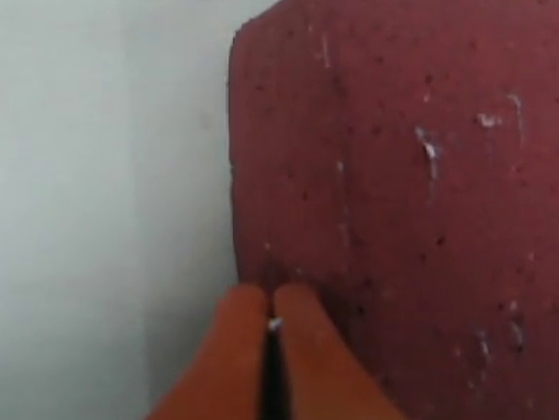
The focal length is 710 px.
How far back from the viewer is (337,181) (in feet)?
0.363

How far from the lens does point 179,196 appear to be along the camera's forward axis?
153mm

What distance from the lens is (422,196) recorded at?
0.112 meters

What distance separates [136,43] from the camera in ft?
0.483

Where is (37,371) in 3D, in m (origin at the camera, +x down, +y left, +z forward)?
(0.031, 0.047, 0.143)

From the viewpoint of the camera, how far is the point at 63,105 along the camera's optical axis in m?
0.142

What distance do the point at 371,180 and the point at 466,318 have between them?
2.6cm

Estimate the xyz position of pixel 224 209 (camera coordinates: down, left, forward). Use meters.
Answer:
(0.000, 0.012, 0.157)

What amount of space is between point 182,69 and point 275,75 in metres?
0.030

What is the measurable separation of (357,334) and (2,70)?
0.085m

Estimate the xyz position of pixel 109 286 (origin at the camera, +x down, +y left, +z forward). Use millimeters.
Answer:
(16, 35, 148)

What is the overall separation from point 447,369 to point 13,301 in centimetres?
8.2

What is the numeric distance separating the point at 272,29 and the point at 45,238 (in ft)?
0.199

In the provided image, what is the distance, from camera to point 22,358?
0.465 feet

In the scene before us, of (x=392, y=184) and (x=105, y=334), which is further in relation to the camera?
(x=105, y=334)

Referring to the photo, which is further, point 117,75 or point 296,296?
point 117,75

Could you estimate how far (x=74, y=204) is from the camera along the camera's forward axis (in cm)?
14.4

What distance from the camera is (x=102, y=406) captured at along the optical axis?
0.488 ft

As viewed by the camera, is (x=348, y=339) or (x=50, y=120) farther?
(x=50, y=120)

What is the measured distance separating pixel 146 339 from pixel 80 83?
0.054m

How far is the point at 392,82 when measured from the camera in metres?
0.112
